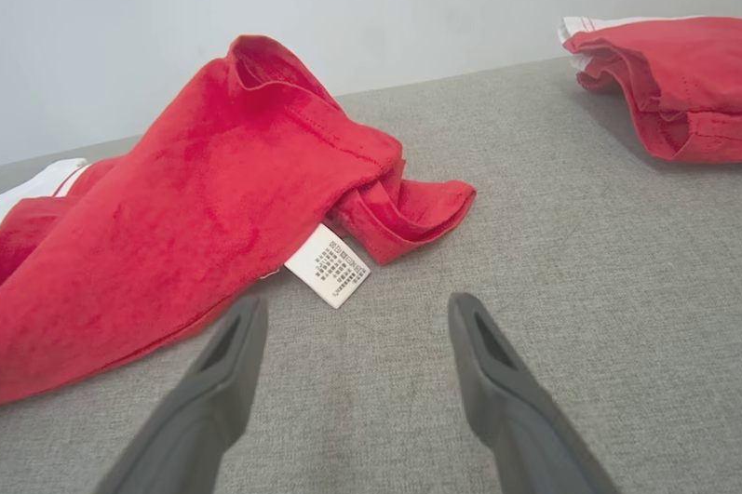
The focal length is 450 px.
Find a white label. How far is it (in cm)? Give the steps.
Position in the image: (325, 262)
Opposite edges: (303, 244), (355, 289)
Span in the image = √((355 − 303)² + (289 − 244)²) = 69 px
True span ≈ 3.2 cm
Depth = focal length × true span ÷ span in the image = 450 × 3.2 ÷ 69 = 20.9 cm
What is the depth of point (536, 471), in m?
0.069
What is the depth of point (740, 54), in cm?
23.5
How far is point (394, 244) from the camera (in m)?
0.207
